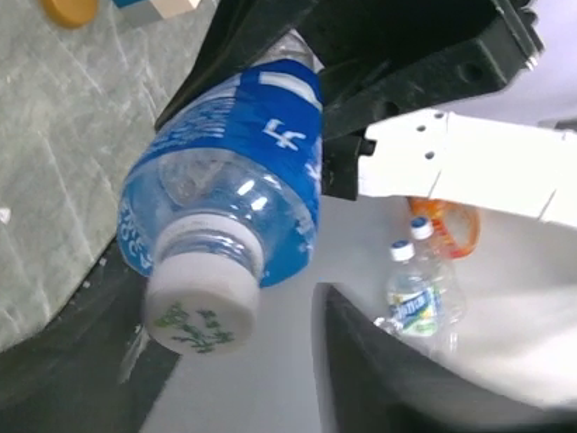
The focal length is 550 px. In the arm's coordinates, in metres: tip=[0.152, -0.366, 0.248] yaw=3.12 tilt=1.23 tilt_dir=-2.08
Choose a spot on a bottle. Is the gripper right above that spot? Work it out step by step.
Bottle: at (218, 217)
Going straight down, the gripper lands at: (227, 289)
Offset right in the picture: about -0.003 m
Offset up in the picture: about 0.020 m
Picture right, in the arm's axes = (cos(yaw), sin(yaw)) = (cos(3.12), sin(3.12)) = (-1.000, 0.022)
Picture up, in the arm's axes = (-sin(yaw), cos(yaw)) = (-0.022, -1.000)
Move = offset right * picture right + offset up * picture up = -0.003 * (-1.000, 0.022) + 0.020 * (-0.022, -1.000) = (0.003, -0.020) m
Goal = tip + move = (0.152, -0.366) + (0.003, -0.020) = (0.155, -0.386) m
Distance to move = sqrt(0.003^2 + (-0.020)^2) = 0.02022 m
Lined up (within 0.02 m)? 0.02022 >= 0.02, so no
